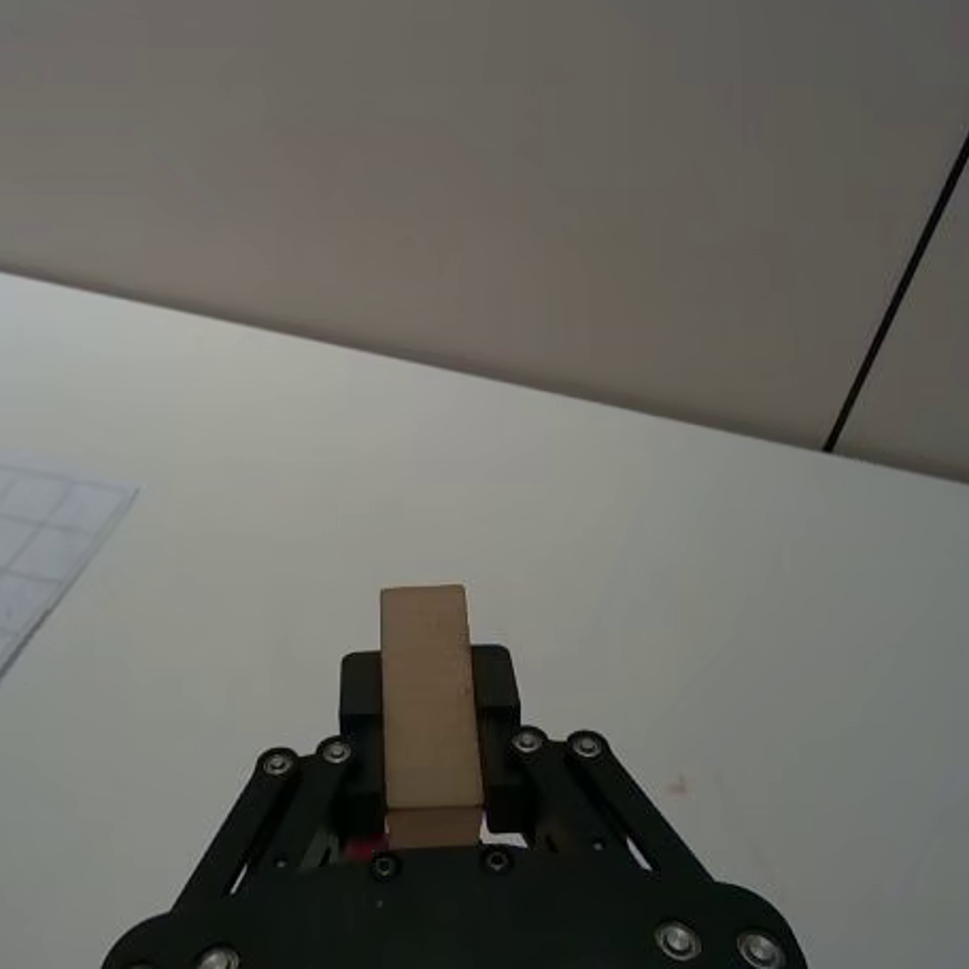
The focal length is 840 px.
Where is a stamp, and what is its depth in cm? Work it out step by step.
Position in the image: (426, 683)
Opposite edges: (383, 718), (474, 713)
Apparent span = √((474 - 383)² + (718 - 713)²) = 91 px
True span ≈ 1.6 cm
Depth = focal length × true span / apparent span = 840 × 1.6 / 91 = 14.8 cm
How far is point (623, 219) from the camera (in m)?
0.43
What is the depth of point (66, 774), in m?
0.26
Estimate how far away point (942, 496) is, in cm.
42.2
